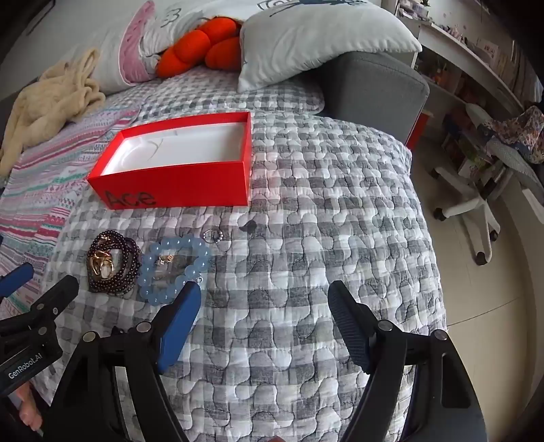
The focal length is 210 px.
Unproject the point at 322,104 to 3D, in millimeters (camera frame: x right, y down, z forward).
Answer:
(121, -267, 377)

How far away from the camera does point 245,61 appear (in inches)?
13.40

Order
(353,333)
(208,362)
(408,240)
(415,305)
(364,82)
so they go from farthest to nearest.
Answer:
(364,82)
(408,240)
(415,305)
(208,362)
(353,333)

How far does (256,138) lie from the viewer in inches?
10.86

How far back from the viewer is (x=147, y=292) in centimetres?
16.0

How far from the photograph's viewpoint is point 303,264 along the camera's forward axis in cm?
17.9

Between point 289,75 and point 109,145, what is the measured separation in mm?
372

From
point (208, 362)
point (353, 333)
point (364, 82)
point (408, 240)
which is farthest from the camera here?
point (364, 82)

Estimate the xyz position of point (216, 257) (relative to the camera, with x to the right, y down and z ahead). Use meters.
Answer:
(-0.044, 0.025, 0.182)

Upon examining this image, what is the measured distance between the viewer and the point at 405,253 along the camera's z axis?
184mm

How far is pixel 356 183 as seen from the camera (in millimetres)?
231

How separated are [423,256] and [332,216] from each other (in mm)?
121

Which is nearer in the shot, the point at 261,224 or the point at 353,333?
the point at 353,333

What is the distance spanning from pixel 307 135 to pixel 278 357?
11.01 inches

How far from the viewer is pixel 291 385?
123 millimetres

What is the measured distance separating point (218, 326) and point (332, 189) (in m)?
0.18

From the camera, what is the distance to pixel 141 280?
0.542ft

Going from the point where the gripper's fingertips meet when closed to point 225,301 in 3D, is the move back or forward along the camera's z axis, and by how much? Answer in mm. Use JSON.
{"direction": "forward", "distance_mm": 31}

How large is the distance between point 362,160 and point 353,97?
6.42 inches

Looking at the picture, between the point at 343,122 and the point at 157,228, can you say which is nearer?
the point at 157,228

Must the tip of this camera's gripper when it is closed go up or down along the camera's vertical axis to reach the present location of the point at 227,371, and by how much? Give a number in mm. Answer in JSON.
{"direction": "down", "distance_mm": 70}

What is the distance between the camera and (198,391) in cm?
11.8

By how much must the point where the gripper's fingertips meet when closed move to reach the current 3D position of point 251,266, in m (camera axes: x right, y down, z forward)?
(-0.014, -0.005, 0.048)

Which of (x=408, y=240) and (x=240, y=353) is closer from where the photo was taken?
(x=240, y=353)

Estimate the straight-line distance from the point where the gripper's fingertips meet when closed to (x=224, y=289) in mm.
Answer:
53

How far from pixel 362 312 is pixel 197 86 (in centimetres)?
60.6

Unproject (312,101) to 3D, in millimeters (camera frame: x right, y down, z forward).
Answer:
(100, -274, 380)
